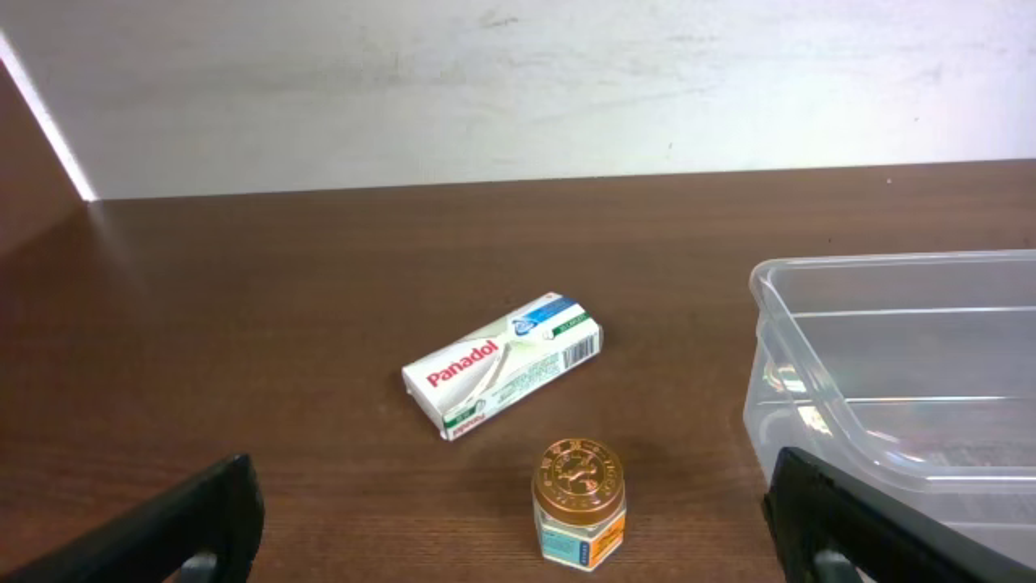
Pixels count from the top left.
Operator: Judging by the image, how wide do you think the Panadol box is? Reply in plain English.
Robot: The real width of the Panadol box is roughly 5.2 centimetres.
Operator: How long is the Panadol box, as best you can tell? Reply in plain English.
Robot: From one end to the other, the Panadol box is roughly 12.4 centimetres.
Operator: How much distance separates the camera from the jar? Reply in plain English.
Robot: Relative to the camera, the jar sits at a depth of 21.6 centimetres.
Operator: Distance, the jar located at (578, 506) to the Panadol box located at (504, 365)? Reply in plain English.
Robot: A string stretched from the jar to the Panadol box would measure 11.9 centimetres.
